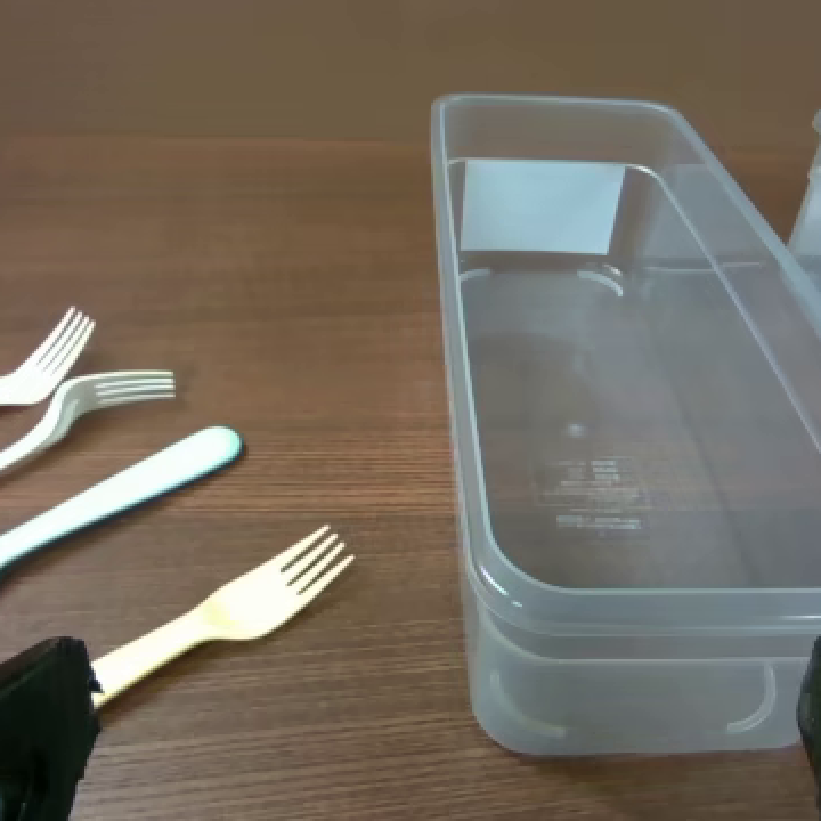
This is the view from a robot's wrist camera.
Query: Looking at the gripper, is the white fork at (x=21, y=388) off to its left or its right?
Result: Left, I think.
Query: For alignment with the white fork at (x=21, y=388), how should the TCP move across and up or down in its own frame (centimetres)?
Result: Move the gripper 19.8 centimetres left and 6.7 centimetres down.
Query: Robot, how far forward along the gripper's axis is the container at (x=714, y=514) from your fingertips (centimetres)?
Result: Still 19.1 centimetres.
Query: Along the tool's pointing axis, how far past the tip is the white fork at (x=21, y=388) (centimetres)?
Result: That'd be 23.7 centimetres.
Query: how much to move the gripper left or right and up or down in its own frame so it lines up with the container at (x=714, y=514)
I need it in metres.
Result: To center the container at (x=714, y=514) on the tool axis, the gripper moves 0.111 metres right and 0.103 metres down.
